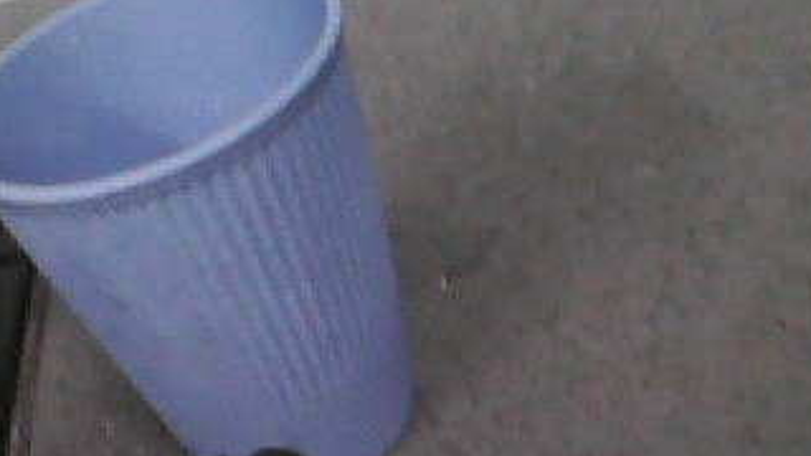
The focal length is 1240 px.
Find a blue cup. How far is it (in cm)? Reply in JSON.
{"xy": [201, 214], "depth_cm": 22.1}
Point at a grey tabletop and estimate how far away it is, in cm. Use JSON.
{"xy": [721, 267], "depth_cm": 29.7}
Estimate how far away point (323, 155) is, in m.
0.231
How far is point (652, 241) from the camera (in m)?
0.311
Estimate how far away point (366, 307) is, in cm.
25.9
